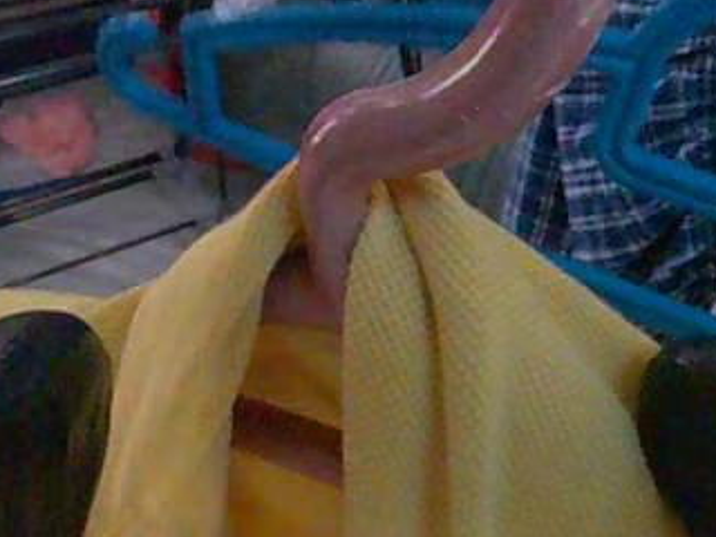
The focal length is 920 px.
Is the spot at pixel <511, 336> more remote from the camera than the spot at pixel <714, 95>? No.
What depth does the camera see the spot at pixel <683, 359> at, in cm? 9.0 cm.
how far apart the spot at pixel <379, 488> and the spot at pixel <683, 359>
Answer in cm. 3.3 cm.
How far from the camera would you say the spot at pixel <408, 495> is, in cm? 8.9 cm.
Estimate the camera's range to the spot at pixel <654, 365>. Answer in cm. 9.4 cm.
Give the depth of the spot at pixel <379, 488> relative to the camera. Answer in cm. 8.9 cm.
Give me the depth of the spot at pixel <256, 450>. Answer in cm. 10.8 cm.
